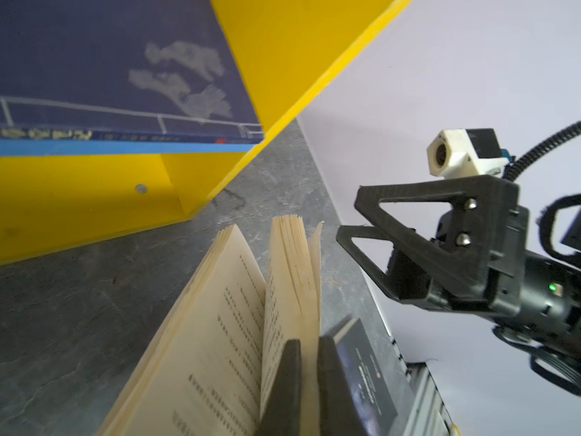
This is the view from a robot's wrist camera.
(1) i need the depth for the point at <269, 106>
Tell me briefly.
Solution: The point at <269, 106> sits about 6.4 in away.
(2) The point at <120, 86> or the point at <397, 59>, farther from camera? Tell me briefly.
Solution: The point at <397, 59>, by depth.
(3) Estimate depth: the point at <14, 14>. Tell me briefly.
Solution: It's 3.7 in away.
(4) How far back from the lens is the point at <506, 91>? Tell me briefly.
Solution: I'd estimate 13.7 in.
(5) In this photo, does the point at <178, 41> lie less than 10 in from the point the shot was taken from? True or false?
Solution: True
